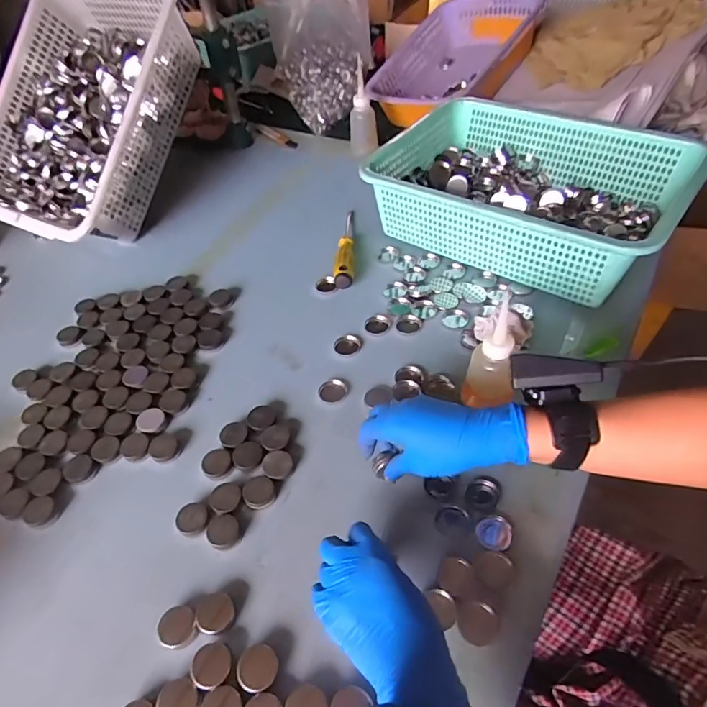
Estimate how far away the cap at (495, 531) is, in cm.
43.9
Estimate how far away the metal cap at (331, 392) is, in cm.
55.9
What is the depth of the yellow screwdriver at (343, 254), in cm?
71.0
